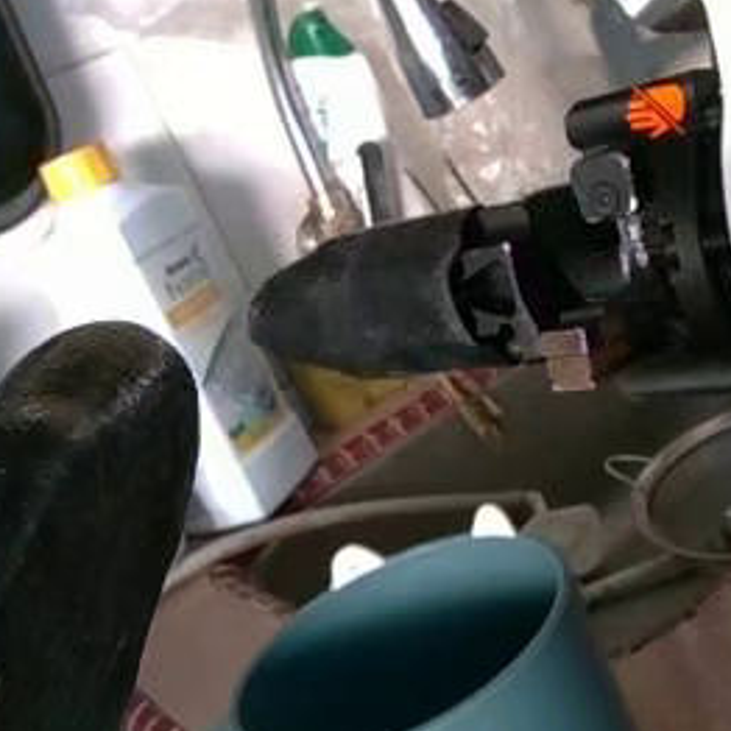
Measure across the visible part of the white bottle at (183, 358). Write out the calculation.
Real span ≈ 22.5 cm
Edges: (72, 150), (267, 514)
Span in the image = √((267 - 72)² + (514 - 150)²) = 413 px
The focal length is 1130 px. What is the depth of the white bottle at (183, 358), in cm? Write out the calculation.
Distance from the camera = focal length · real span / span in the image = 1130 · 22.5 / 413 = 61.6 cm
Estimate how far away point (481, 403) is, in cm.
72.1
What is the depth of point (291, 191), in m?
0.75
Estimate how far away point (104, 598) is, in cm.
8.0
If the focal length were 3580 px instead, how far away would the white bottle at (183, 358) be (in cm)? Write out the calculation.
Distance from the camera = focal length · real span / span in the image = 3580 · 22.5 / 413 = 195.0 cm
